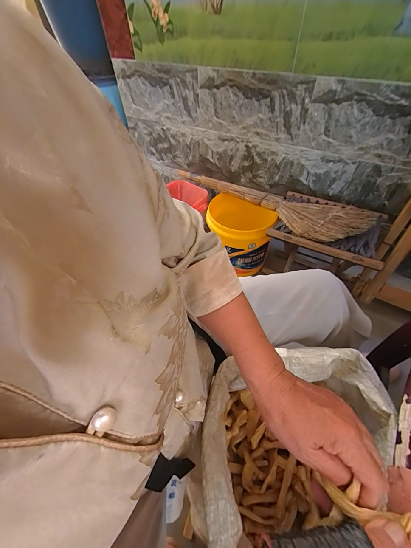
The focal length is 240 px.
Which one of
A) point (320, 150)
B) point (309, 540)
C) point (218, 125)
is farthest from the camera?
point (218, 125)

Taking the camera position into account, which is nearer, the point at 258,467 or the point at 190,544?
the point at 258,467

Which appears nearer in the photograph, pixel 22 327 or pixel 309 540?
pixel 22 327

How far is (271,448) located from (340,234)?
0.551 metres

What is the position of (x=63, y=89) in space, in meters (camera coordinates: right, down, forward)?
(-0.075, -0.098, 0.129)

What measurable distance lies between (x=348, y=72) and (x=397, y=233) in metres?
0.476

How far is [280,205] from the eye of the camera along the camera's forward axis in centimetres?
80.7

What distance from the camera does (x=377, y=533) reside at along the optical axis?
0.181 meters

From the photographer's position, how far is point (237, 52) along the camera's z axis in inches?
30.62

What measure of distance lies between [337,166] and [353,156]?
0.054 m

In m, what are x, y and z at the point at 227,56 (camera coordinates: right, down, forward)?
(0.074, -0.725, 0.812)

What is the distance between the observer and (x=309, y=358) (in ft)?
1.334

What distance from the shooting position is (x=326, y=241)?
2.253 ft

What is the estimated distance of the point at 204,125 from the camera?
98.2cm

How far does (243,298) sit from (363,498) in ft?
0.674

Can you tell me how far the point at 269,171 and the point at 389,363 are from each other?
2.507 ft

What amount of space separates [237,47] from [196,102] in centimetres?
23.0

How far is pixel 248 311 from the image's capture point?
295 mm

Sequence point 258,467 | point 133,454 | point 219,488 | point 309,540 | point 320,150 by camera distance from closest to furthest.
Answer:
point 133,454, point 309,540, point 219,488, point 258,467, point 320,150

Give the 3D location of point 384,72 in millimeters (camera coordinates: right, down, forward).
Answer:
(467, -525, 633)

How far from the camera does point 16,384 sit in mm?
117

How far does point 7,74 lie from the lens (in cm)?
11.7

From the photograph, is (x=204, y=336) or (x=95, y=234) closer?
(x=95, y=234)
